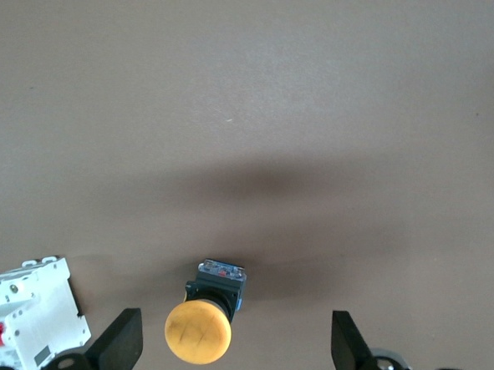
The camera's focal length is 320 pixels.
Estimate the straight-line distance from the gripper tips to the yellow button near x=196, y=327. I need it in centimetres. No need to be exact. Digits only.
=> 3
